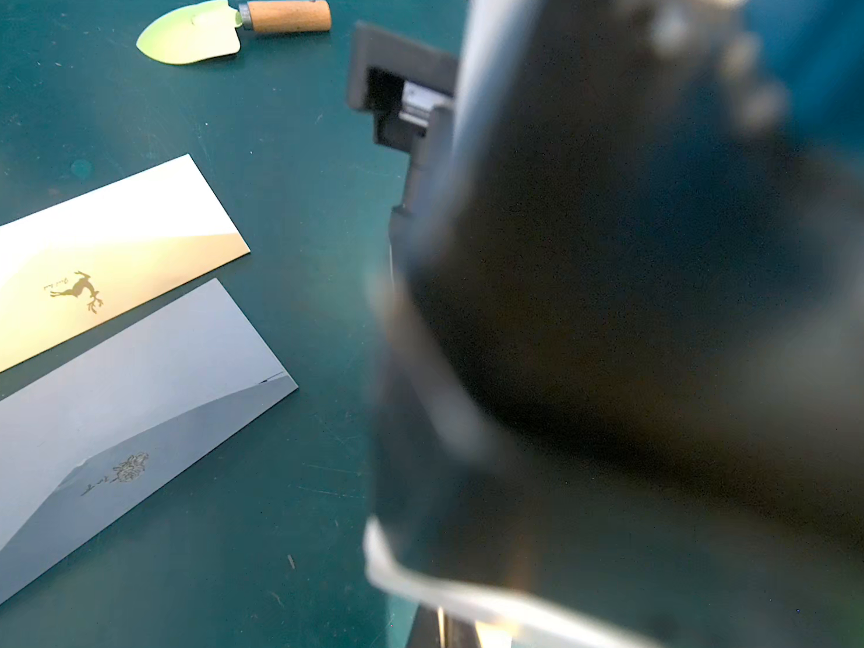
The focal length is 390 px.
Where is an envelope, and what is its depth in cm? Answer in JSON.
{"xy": [4, 495], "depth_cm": 23.5}
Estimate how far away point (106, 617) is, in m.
0.222
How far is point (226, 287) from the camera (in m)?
0.297
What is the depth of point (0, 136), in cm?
31.6
